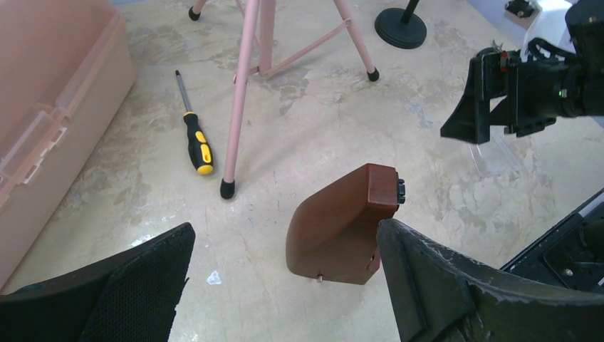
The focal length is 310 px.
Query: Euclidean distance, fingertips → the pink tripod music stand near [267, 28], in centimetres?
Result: about 34.6 centimetres
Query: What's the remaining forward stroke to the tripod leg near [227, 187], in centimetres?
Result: about 17.7 centimetres
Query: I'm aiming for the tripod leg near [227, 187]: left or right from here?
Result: left
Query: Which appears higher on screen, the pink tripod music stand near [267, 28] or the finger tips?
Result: the pink tripod music stand near [267, 28]
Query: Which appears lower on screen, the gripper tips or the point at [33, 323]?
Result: the point at [33, 323]
